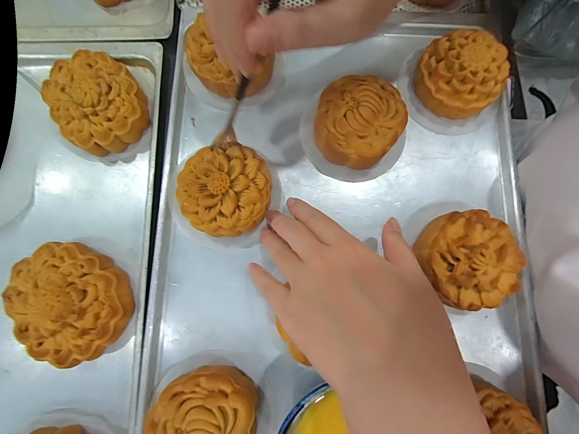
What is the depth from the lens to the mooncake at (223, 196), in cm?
23.5
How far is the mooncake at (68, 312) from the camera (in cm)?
22.1
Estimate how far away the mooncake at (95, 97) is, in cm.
25.0
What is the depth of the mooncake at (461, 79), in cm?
25.6
